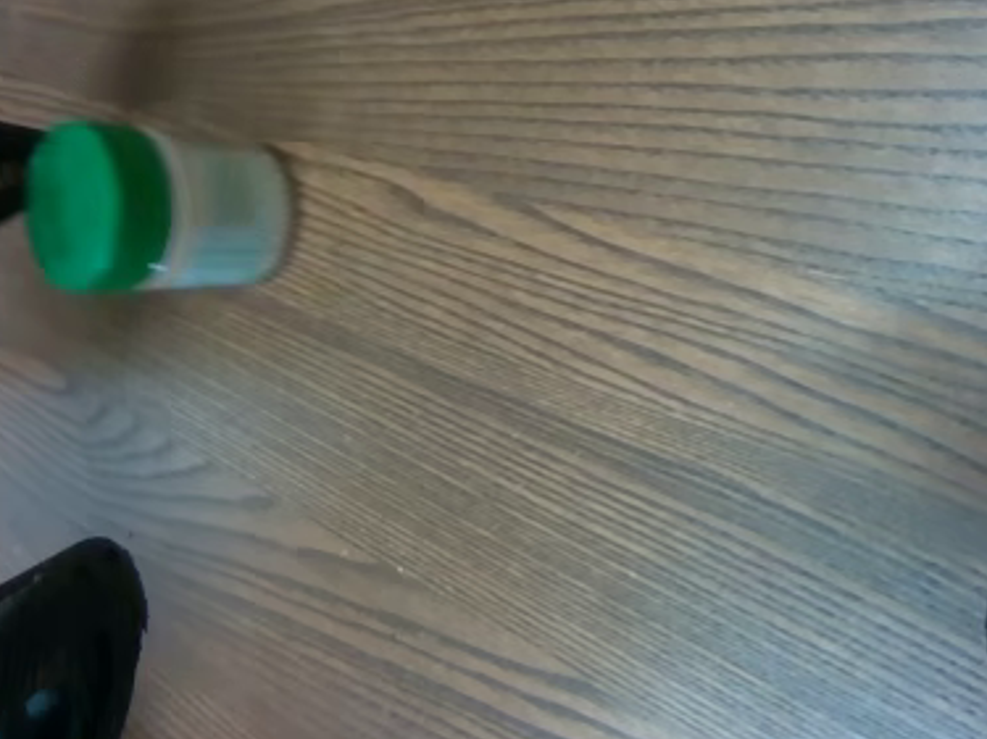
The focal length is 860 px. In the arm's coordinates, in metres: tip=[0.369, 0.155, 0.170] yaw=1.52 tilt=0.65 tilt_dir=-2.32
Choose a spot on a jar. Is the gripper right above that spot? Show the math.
Jar: at (156, 211)
Where the gripper would land: (896, 383)
Offset right in the image ~ -0.263 m
Offset up in the image ~ 0.053 m
Image right, in the arm's axes = (cos(yaw), sin(yaw)) = (cos(1.52), sin(1.52)) = (0.051, 0.999)
Image up, in the arm's axes = (-sin(yaw), cos(yaw)) = (-0.999, 0.051)
Move = offset right * image right + offset up * image up = -0.263 * (0.051, 0.999) + 0.053 * (-0.999, 0.051) = (-0.066, -0.260) m
Target = tip + move = (0.369, 0.155) + (-0.066, -0.260) = (0.303, -0.105) m
Distance to move = sqrt((-0.066)**2 + (-0.260)**2) = 0.268 m
Lined up (within 0.02 m)? 0.268 >= 0.02, so no
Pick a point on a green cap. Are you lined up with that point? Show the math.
Green cap: at (98, 190)
Where the gripper would land: (896, 383)
Offset right in the image ~ -0.270 m
Offset up in the image ~ 0.059 m
Image right, in the arm's axes = (cos(yaw), sin(yaw)) = (cos(1.52), sin(1.52)) = (0.051, 0.999)
Image up, in the arm's axes = (-sin(yaw), cos(yaw)) = (-0.999, 0.051)
Move = offset right * image right + offset up * image up = -0.270 * (0.051, 0.999) + 0.059 * (-0.999, 0.051) = (-0.073, -0.267) m
Target = tip + move = (0.369, 0.155) + (-0.073, -0.267) = (0.296, -0.112) m
Distance to move = sqrt((-0.073)**2 + (-0.267)**2) = 0.277 m
Lined up (within 0.02 m)? 0.277 >= 0.02, so no
